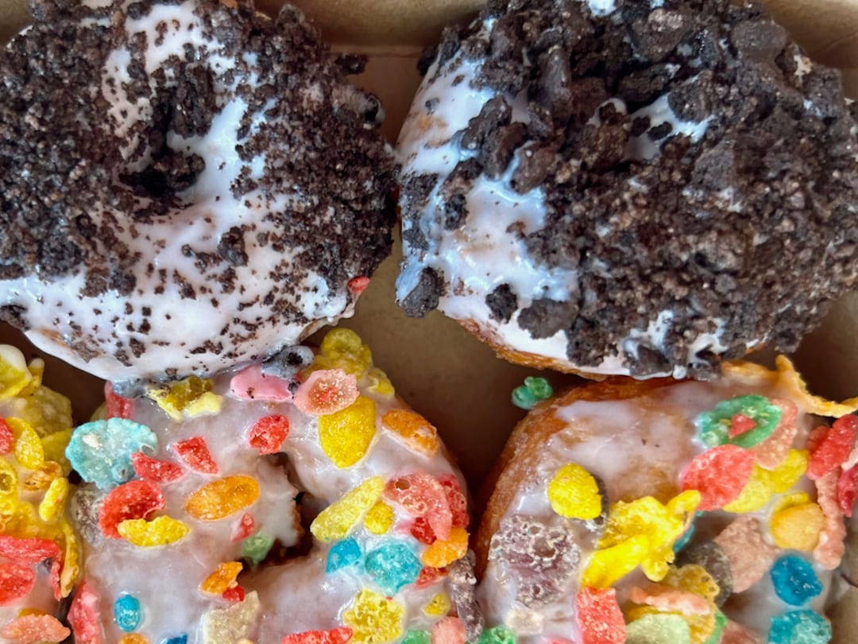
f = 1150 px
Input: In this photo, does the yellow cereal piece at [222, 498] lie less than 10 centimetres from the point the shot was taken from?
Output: No.
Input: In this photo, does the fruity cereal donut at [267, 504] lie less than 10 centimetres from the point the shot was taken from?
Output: No.
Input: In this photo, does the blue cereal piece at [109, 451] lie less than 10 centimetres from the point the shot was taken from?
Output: No.
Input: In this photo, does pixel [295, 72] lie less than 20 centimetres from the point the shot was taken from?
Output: No.
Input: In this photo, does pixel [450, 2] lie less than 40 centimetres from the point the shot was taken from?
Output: Yes.
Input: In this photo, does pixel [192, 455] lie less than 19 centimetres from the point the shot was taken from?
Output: No.
